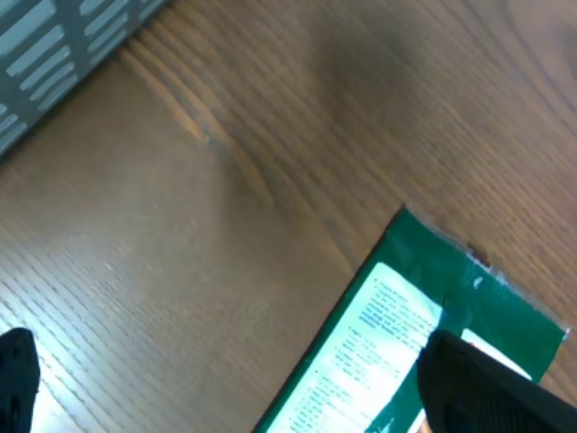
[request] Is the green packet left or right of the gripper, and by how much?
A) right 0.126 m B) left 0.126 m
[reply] A)
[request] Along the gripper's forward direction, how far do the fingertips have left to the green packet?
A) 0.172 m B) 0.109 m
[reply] A)
